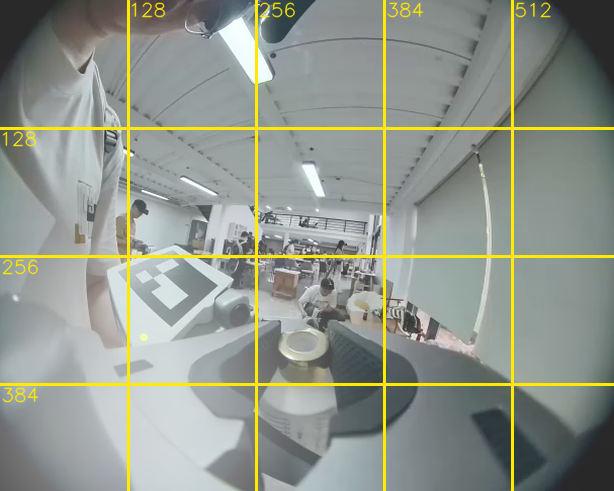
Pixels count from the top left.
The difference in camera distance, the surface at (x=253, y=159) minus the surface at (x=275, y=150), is thirty-five centimetres.
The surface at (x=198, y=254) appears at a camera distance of four hundred ninety-one centimetres.
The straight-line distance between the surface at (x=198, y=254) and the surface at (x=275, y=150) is four hundred seventy centimetres.
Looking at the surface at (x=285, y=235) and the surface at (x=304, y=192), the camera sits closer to the surface at (x=304, y=192).
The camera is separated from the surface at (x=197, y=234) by five hundred thirty-seven centimetres.
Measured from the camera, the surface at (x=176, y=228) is five hundred eight centimetres away.
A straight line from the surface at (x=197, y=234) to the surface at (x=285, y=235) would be three hundred sixty-two centimetres long.
